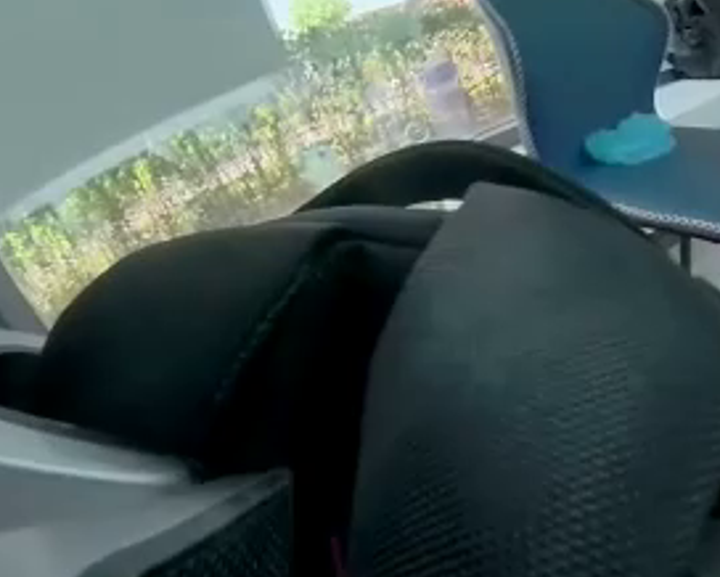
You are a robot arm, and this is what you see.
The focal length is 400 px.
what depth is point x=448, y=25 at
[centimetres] 101.7 centimetres.
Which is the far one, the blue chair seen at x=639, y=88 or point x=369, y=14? Point x=369, y=14.
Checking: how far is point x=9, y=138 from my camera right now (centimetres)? 65.0 centimetres.
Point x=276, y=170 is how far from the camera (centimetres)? 97.7 centimetres.
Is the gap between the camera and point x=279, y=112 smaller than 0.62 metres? No.
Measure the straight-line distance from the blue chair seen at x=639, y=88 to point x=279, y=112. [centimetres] 83.1 centimetres.
